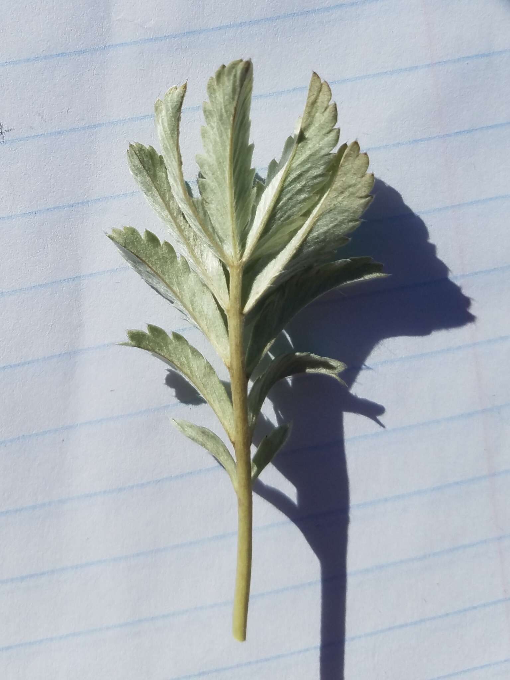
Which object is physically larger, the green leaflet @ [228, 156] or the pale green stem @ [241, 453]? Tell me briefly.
I'd go with the pale green stem.

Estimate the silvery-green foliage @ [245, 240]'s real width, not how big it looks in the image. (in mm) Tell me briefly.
29 millimeters or so.

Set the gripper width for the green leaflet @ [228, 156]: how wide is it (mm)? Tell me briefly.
Somewhere near 6 millimeters.

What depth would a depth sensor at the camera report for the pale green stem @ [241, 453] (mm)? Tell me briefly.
It's 99 millimeters away.

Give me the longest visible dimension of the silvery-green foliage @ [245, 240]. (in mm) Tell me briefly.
It's 46 millimeters long.

